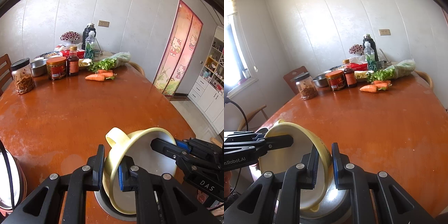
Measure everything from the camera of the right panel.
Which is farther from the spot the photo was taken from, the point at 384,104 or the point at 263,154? The point at 384,104
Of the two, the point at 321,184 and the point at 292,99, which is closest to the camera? The point at 321,184
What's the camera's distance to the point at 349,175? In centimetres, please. Roughly 7.1 centimeters
